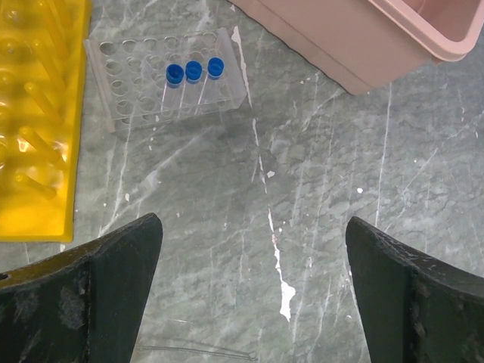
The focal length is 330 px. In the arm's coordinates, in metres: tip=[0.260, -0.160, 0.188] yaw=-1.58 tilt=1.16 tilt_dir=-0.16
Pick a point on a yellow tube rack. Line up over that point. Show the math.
Yellow tube rack: pixel (13, 98)
Going straight down, the gripper lands at: (196, 244)
Gap right in the picture ≈ -0.164 m
Gap up in the picture ≈ 0.114 m
Picture right, in the arm's axes = (cos(yaw), sin(yaw)) = (cos(-1.58), sin(-1.58)) = (-0.009, -1.000)
Picture up, in the arm's axes = (-sin(yaw), cos(yaw)) = (1.000, -0.009)
Move = gap right × picture right + gap up × picture up = -0.164 × (-0.009, -1.000) + 0.114 × (1.000, -0.009) = (0.115, 0.163) m
New position = tip + move = (0.260, -0.160) + (0.115, 0.163) = (0.375, 0.003) m
Length of the move = √(0.115² + 0.163²) = 0.199 m
Lined up before moving (within 0.02 m)? 0.199 ≥ 0.02, so no
